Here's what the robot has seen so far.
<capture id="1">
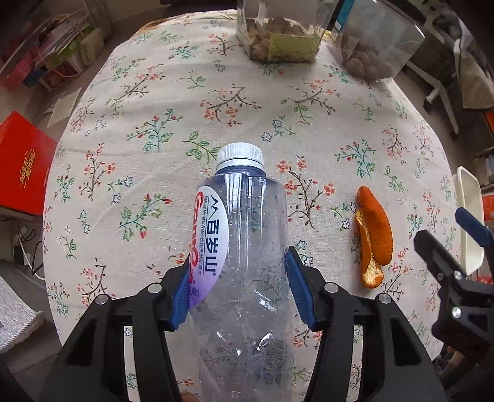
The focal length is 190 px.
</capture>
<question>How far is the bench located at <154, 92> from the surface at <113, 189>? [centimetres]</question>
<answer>11.0cm</answer>
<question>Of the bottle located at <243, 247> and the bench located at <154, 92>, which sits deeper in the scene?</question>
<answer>the bench</answer>
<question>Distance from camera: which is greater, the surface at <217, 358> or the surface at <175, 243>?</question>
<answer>the surface at <175, 243></answer>
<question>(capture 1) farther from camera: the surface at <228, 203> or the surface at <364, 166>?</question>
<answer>the surface at <364, 166></answer>
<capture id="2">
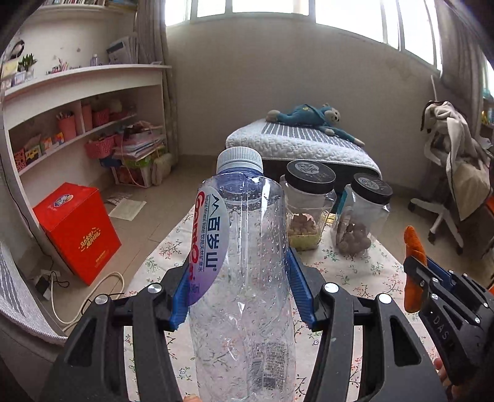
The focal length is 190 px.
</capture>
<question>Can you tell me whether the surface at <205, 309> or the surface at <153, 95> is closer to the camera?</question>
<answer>the surface at <205, 309></answer>
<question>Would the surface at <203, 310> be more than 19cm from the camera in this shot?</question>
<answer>no</answer>
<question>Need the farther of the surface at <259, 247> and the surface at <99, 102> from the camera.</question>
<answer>the surface at <99, 102></answer>
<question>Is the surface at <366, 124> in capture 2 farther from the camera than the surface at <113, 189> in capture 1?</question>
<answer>yes</answer>
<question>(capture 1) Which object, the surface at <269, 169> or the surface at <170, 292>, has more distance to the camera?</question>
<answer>the surface at <269, 169></answer>
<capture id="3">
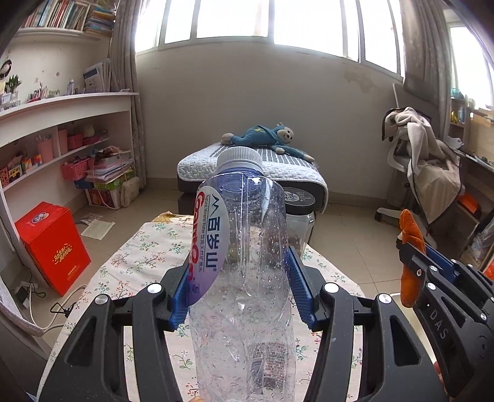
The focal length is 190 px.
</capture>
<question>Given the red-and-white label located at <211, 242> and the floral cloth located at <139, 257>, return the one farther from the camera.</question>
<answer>the floral cloth</answer>
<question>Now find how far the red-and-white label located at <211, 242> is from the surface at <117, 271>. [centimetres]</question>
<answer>39.8cm</answer>
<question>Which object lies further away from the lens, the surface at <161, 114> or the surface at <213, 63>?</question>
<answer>the surface at <161, 114></answer>
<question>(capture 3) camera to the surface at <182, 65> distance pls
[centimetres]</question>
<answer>95.4cm</answer>
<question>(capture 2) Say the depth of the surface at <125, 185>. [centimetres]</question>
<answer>111.4cm</answer>
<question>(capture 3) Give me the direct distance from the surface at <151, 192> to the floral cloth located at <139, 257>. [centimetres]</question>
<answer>101.5cm</answer>
